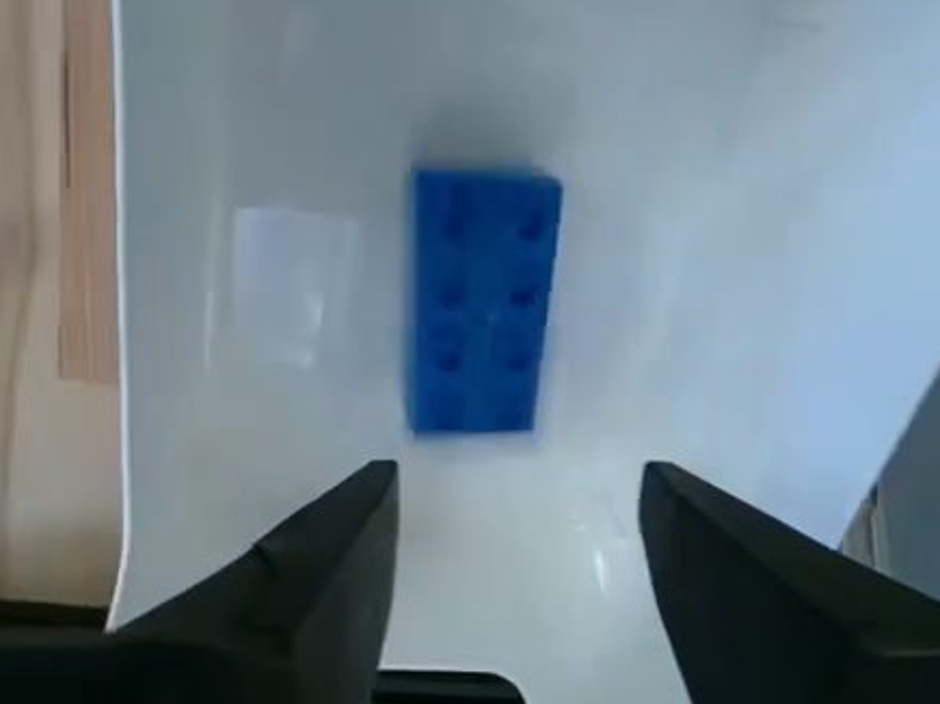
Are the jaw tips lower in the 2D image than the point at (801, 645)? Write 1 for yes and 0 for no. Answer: 0
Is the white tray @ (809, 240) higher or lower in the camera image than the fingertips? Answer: higher
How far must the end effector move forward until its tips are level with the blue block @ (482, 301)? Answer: 6.9 cm
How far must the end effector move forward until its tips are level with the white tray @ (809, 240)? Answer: 9.2 cm
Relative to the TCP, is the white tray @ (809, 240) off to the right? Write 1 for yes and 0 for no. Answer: 1
